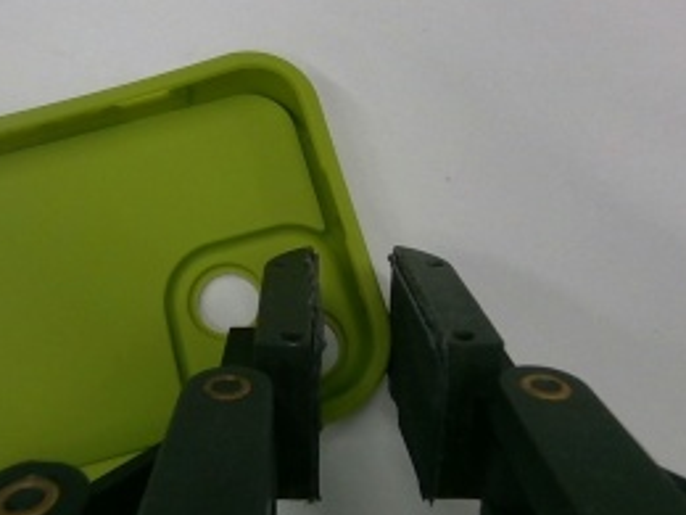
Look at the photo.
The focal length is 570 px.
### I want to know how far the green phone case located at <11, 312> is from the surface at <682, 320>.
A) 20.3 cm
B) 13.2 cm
B

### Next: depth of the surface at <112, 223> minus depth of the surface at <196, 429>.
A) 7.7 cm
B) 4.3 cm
B

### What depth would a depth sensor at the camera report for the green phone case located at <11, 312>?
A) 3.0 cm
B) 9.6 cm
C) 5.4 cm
B

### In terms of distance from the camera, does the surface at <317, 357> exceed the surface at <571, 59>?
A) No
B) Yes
A

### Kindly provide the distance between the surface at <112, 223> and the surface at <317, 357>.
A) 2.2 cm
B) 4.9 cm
B

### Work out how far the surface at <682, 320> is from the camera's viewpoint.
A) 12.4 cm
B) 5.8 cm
A

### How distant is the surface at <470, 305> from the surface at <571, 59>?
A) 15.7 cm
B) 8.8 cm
B

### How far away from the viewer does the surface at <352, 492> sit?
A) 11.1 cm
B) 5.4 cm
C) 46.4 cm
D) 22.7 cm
A

